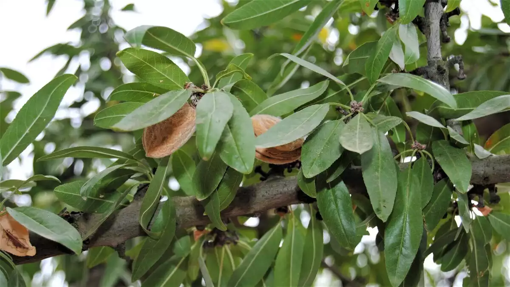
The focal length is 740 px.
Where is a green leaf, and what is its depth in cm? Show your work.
Pixel: (403, 228)
Edge pixels: (396, 285), (410, 169)
Span in the image = √((410 − 396)² + (285 − 169)²) = 117 px
Physical span ≈ 6.4 cm
Depth = focal length × physical span / span in the image = 740 × 6.4 / 117 = 40.5 cm
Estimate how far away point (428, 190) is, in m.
0.419
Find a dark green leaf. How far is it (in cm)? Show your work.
Pixel: (379, 175)
Edge pixels: (375, 129), (383, 220)
Span in the image = √((383 − 375)² + (220 − 129)²) = 91 px
Physical span ≈ 4.8 cm
Depth = focal length × physical span / span in the image = 740 × 4.8 / 91 = 39.0 cm
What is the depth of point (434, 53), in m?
0.453
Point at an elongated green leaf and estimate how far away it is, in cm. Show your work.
Pixel: (87, 153)
Edge pixels: (37, 159), (134, 157)
Span in the image = √((134 − 37)² + (159 − 157)²) = 97 px
Physical span ≈ 5.9 cm
Depth = focal length × physical span / span in the image = 740 × 5.9 / 97 = 45.0 cm
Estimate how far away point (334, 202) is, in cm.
41.5
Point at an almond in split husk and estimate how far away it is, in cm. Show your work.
Pixel: (169, 133)
Edge pixels: (145, 152), (194, 112)
Span in the image = √((194 − 145)² + (152 − 112)²) = 63 px
Physical span ≈ 3.6 cm
Depth = focal length × physical span / span in the image = 740 × 3.6 / 63 = 42.3 cm
